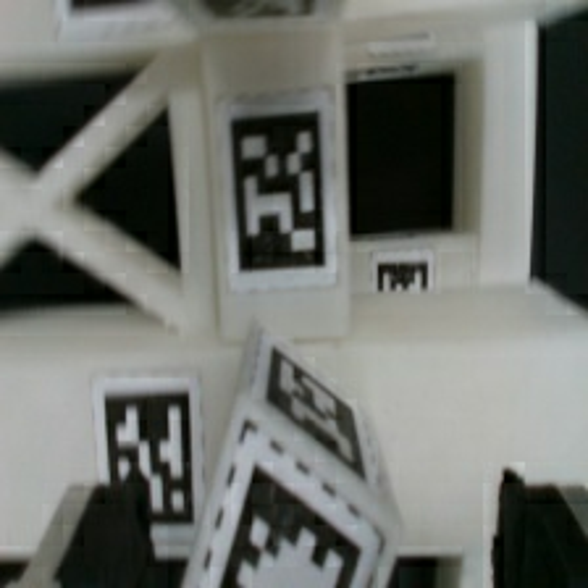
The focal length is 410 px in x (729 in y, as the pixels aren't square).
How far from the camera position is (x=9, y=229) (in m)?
0.108

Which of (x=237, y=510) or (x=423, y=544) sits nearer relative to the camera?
(x=237, y=510)

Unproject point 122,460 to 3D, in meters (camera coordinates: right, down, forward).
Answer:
(-0.045, 0.024, 0.105)

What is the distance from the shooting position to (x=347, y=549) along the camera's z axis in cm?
7.4

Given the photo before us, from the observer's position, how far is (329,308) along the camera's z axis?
10.2cm

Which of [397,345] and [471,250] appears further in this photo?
[471,250]

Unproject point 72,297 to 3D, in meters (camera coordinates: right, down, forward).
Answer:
(-0.108, 0.002, 0.199)

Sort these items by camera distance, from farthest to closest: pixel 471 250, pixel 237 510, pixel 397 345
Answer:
pixel 471 250 → pixel 397 345 → pixel 237 510

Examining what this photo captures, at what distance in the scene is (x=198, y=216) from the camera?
0.108 meters

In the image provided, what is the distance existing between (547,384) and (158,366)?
0.096 m

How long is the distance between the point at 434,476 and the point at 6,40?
0.118 meters

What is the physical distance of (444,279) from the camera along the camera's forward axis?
177 millimetres

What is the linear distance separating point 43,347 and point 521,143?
0.170 meters

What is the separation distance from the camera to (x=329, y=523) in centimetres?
7.4

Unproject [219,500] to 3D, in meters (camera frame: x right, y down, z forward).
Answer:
(-0.014, 0.021, 0.073)

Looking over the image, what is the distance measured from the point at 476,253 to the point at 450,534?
0.087 meters

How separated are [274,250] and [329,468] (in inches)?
1.47

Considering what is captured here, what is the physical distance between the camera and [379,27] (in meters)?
0.100

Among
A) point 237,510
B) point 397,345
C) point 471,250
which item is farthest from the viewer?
point 471,250

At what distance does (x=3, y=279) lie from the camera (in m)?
0.198

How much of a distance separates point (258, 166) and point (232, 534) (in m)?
0.047

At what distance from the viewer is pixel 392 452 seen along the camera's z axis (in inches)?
4.13
